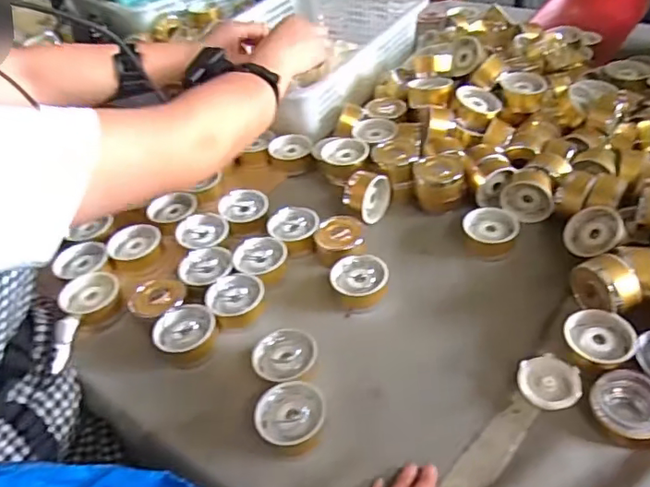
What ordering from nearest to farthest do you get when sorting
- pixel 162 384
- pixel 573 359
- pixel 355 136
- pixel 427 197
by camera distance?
1. pixel 573 359
2. pixel 162 384
3. pixel 427 197
4. pixel 355 136

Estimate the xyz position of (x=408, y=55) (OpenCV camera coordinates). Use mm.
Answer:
(170, -381, 1099)

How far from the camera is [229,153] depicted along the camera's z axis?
599 millimetres

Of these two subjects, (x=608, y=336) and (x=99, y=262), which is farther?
(x=99, y=262)

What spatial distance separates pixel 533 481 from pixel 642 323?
0.718 feet

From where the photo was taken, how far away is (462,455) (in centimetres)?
51.6

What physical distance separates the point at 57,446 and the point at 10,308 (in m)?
0.16

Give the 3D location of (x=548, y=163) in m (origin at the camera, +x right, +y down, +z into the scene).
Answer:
(0.312, -0.111, 0.741)

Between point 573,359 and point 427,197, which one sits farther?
point 427,197

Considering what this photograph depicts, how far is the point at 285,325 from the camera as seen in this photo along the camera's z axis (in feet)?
2.18

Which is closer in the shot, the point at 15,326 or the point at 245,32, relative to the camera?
the point at 15,326

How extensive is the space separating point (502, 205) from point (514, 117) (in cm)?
19.5

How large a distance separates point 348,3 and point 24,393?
3.806ft

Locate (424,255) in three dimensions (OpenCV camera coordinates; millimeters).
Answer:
(134, 17, 728)

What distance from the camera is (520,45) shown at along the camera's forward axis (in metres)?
0.95

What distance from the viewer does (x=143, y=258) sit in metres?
0.78

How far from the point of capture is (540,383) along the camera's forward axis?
55.5 centimetres

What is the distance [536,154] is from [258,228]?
413mm

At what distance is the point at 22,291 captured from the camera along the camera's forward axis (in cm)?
59.0

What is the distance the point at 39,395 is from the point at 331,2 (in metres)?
1.15

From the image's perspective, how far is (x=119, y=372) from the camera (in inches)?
25.41

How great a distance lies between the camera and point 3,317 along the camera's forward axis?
1.872 feet

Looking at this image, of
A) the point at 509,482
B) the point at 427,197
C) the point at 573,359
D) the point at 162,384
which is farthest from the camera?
the point at 427,197
